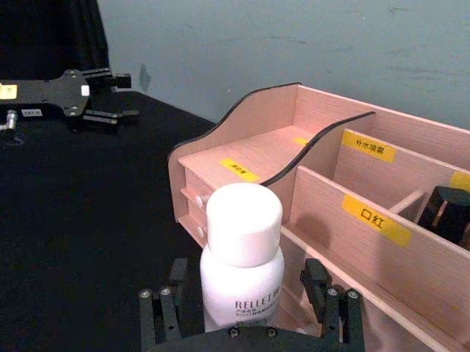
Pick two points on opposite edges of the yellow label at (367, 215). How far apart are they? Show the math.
True size ≈ 4.9 cm
Opposite edges: (343, 201), (408, 240)
Size in pixels = √((408 − 343)² + (240 − 201)²) = 76 px
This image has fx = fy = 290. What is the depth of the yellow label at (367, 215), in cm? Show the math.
Depth = focal length × true size / size in pixels = 290 × 4.9 / 76 = 18.7 cm
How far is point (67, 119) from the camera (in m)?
0.31
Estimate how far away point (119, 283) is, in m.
0.27
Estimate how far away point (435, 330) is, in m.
0.18
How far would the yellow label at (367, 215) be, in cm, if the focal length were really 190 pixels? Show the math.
Depth = focal length × true size / size in pixels = 190 × 4.9 / 76 = 12.3 cm
